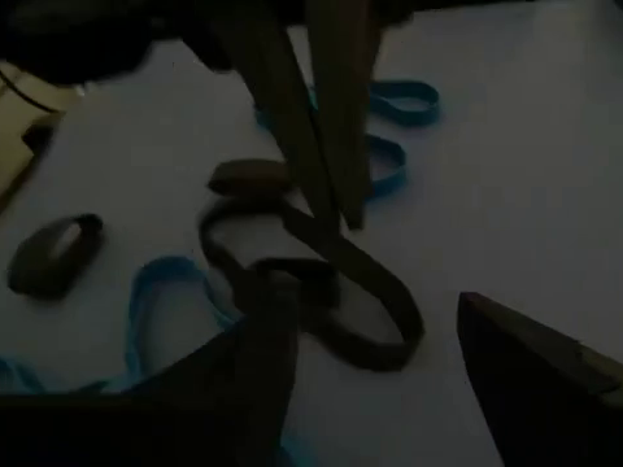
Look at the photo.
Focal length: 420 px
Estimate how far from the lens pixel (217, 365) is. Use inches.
2.6
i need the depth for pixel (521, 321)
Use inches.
3.3
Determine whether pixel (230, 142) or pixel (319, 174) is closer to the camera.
pixel (319, 174)
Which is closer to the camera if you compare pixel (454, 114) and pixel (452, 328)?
pixel (452, 328)
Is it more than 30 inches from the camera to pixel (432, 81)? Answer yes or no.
no
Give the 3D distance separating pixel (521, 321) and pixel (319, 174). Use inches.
2.2
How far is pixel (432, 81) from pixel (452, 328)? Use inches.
9.2
